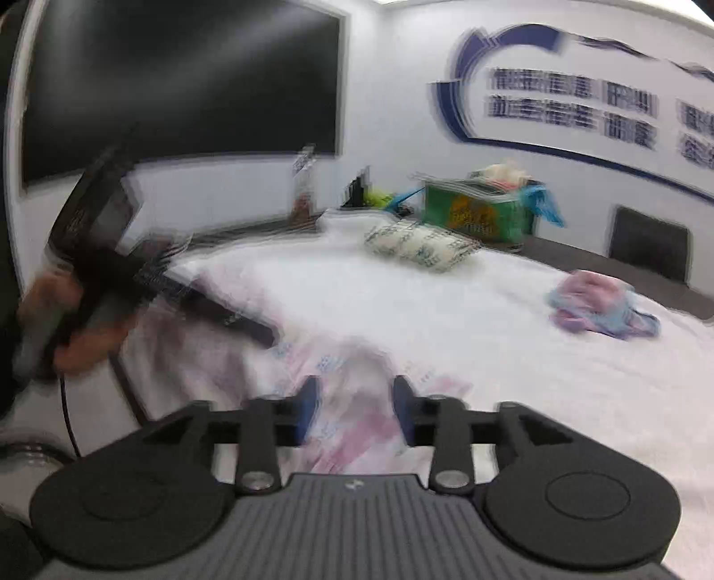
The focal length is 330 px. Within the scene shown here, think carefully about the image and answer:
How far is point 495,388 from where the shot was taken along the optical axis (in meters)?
0.263

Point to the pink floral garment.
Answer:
(357, 424)

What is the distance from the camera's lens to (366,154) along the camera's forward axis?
9.078ft

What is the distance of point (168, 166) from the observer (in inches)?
63.14

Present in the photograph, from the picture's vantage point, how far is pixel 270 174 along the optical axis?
7.108ft

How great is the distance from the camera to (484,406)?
242 mm

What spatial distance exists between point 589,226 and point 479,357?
241.5cm

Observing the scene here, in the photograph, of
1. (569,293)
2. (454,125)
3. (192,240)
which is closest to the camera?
(569,293)

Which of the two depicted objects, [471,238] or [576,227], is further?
[576,227]

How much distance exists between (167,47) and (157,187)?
2.892 ft

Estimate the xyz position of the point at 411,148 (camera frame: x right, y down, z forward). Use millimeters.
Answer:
(483, -1374, 2715)

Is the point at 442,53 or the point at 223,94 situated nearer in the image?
the point at 223,94

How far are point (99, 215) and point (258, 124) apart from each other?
219.5cm

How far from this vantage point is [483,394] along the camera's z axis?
0.256 m

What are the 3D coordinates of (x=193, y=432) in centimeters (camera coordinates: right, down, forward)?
(-4.0, 3.2, 7.1)

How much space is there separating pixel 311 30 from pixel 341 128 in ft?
2.972

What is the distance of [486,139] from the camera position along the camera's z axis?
231.3cm

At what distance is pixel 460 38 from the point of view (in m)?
2.053
